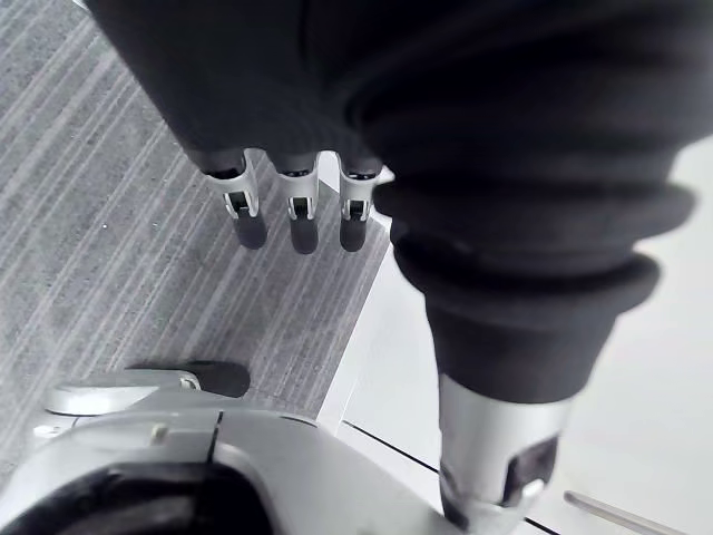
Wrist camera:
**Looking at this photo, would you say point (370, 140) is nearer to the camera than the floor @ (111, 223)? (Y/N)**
Y

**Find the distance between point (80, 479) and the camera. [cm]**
Looks like 8.0 cm.

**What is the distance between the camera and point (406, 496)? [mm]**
Close to 88 mm.

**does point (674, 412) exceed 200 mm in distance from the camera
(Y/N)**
Y

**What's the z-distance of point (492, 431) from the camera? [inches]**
Close to 2.7 in.

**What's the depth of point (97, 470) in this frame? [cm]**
Estimated at 8.2 cm.

